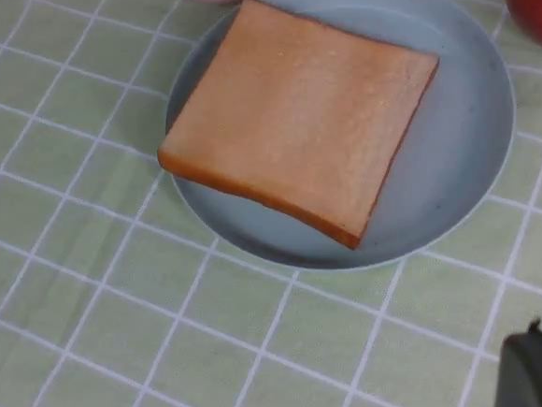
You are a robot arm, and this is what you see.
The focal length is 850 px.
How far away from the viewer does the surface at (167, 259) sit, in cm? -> 46.4 cm.
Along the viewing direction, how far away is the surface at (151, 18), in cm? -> 54.3 cm.
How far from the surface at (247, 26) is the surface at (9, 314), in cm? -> 21.1 cm.
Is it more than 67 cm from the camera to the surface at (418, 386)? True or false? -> False.
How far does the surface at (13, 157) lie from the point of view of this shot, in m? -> 0.514 m.
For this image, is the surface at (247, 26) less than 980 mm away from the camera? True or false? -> True.
